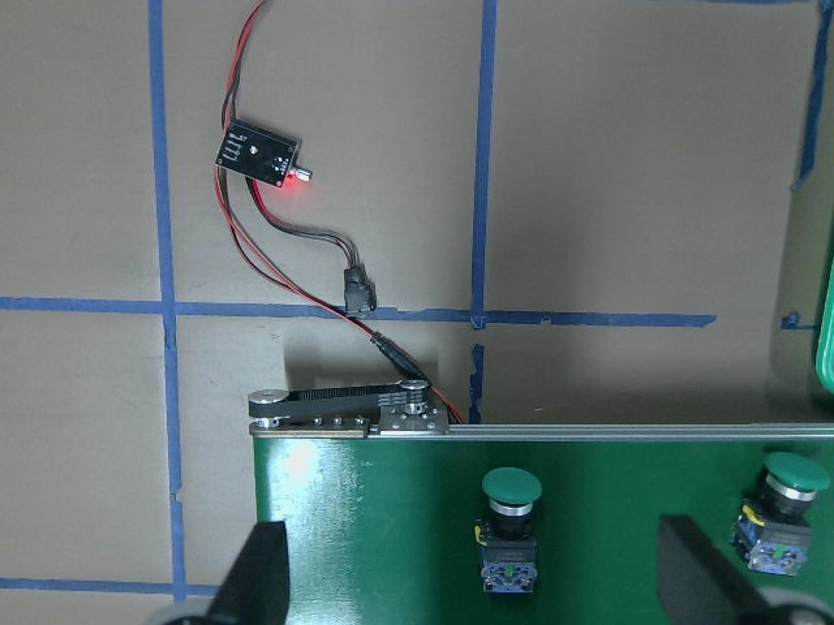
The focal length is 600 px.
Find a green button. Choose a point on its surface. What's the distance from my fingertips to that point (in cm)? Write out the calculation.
Where the fingertips would meet: pixel (467, 531), depth ~ 16.0 cm
Green button: pixel (508, 485), depth ~ 40.5 cm
Forward = object depth - fingertip depth = 40.5 - 16.0 = 24.5 cm
Right of the fingertips ~ 4.7 cm
Down from the fingertips ~ 5.7 cm
Straight-line distance = sqrt(forward**2 + right**2 + down**2) = sqrt(24.5**2 + 4.7**2 + 5.7**2) = 25.6 cm
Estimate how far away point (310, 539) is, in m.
0.424
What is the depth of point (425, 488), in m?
0.418
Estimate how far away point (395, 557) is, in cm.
42.6
